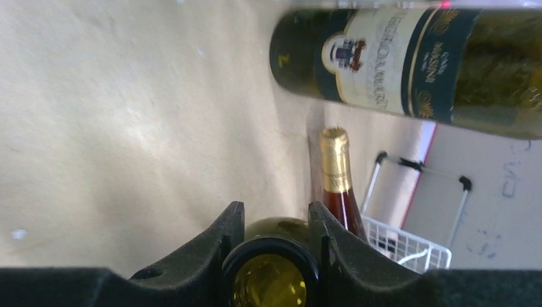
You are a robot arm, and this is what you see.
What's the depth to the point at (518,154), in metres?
0.417
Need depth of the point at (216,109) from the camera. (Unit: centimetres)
26.2
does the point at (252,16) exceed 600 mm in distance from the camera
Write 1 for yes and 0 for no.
0
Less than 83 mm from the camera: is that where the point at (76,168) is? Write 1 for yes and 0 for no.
0
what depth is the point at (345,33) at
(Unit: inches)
9.4
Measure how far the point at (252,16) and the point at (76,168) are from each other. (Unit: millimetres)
164
